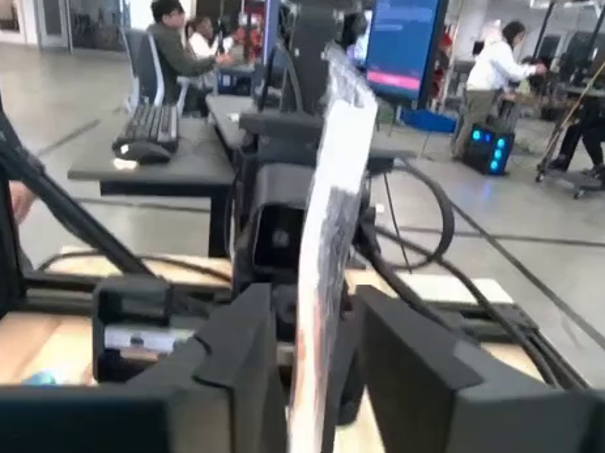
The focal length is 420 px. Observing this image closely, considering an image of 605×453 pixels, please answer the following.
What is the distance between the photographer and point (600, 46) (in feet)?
14.040

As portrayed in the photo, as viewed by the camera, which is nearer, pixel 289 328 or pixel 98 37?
pixel 289 328

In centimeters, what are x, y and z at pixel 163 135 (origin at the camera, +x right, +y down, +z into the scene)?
(-34.8, -22.9, 103.7)

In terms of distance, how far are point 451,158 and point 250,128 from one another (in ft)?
17.014

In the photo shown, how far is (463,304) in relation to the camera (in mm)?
674

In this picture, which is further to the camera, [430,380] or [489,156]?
[489,156]

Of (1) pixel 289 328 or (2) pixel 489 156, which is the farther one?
(2) pixel 489 156

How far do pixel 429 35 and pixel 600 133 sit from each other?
4.473 meters

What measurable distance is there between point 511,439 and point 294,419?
0.101 meters

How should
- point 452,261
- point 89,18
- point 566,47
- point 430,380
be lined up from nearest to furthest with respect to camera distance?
point 430,380
point 452,261
point 566,47
point 89,18

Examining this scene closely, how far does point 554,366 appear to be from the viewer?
582 millimetres

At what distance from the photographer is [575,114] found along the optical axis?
4.381 meters

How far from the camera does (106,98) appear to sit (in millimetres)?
4610

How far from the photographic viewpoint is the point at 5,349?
46.7cm

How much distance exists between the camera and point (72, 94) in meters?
4.593

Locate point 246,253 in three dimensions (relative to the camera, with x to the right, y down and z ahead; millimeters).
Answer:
(-29, 14, 214)

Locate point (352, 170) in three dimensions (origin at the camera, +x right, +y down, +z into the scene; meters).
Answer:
(0.017, -0.019, 0.147)

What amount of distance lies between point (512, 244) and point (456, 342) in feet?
11.148

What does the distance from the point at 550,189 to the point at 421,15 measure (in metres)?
4.415

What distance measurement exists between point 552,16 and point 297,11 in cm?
550.9

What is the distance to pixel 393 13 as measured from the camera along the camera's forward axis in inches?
32.38

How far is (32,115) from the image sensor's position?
381.5 cm

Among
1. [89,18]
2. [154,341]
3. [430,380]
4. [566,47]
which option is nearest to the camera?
[430,380]
